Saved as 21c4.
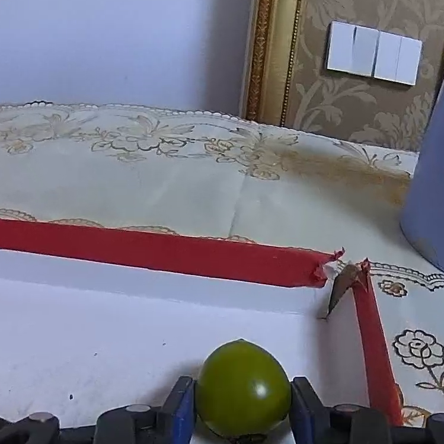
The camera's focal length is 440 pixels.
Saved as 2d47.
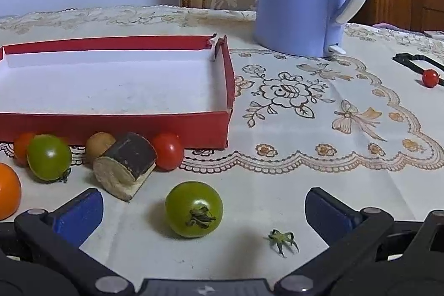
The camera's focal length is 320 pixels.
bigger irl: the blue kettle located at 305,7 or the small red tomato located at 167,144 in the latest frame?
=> The blue kettle
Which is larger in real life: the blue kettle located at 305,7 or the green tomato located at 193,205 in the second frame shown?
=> The blue kettle
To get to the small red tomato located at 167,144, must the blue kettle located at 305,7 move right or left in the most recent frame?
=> Left
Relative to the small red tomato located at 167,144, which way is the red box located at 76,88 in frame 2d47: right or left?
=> Left
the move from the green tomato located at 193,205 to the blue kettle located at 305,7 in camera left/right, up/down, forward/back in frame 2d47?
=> Right by 148 mm, then up by 202 mm, then forward by 247 mm
